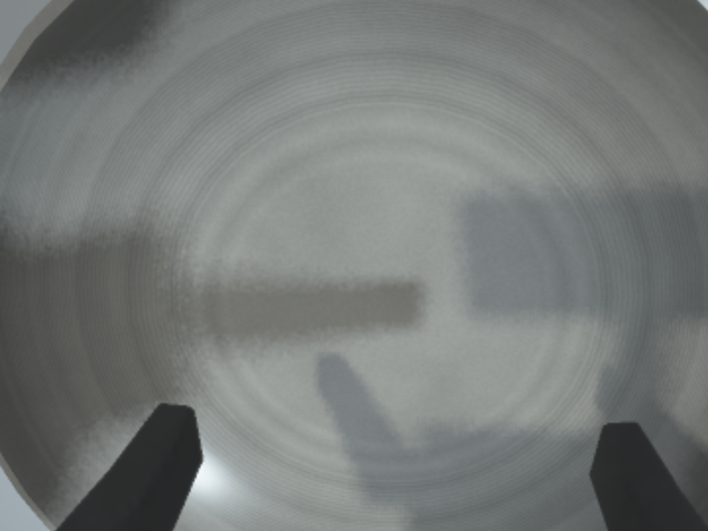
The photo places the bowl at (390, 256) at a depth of 14.7 centimeters.
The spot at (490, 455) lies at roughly 16.7 centimeters from the camera.
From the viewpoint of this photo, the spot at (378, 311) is 15.3 centimeters away.
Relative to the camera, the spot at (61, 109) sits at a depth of 11.1 centimeters.
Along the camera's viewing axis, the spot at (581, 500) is 15.6 centimeters out.
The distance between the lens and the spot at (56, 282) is 13.5 centimeters.
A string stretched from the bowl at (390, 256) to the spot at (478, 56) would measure 5.2 centimeters.
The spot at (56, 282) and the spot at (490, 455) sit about 12.4 centimeters from each other.
